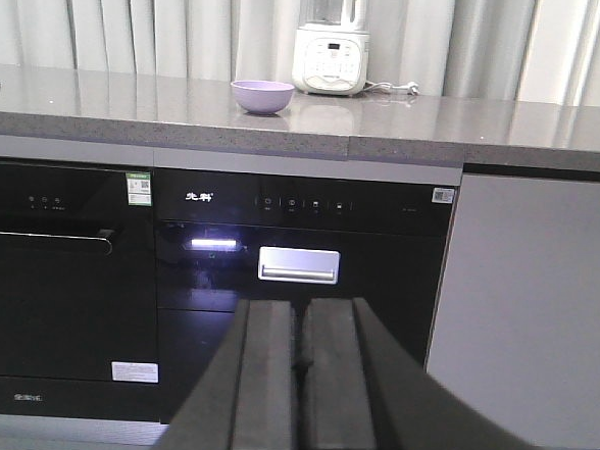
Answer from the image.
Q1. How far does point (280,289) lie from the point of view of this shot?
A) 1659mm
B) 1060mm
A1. B

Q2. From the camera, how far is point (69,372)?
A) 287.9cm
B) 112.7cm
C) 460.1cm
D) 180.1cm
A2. B

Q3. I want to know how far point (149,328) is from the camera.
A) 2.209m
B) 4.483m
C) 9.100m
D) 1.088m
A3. D

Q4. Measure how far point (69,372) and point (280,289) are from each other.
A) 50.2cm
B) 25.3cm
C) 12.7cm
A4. A

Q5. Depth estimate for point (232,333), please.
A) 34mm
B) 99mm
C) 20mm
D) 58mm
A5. B

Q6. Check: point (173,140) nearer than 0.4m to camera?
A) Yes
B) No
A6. B

